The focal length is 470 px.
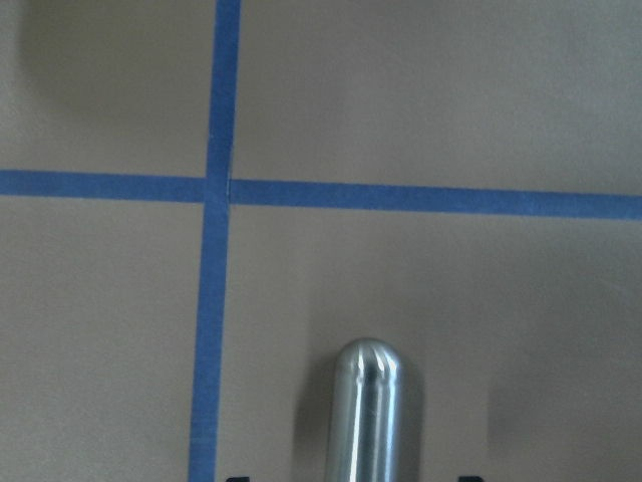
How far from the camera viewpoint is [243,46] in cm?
18.0

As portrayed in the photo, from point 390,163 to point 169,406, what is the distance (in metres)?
0.122

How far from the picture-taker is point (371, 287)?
17.5cm

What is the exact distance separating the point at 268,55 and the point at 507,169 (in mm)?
102

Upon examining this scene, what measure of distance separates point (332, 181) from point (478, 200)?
0.056 meters

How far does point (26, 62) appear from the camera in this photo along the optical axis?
178 millimetres

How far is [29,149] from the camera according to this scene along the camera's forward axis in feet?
0.576

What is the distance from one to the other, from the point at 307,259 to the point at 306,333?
28mm

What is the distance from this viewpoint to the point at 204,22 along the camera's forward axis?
18.0 cm

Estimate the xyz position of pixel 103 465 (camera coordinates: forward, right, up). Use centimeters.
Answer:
(16.9, -7.9, -8.0)

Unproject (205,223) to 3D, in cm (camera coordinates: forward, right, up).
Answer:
(17.5, -4.4, 0.8)

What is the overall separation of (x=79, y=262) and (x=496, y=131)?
0.165 metres

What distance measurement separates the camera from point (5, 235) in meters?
0.173

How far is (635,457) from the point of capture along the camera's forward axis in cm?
17.3

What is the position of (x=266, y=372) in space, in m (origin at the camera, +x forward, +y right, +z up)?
(0.172, -0.020, -0.047)

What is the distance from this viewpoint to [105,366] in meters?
0.171

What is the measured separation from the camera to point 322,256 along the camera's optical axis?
0.576ft
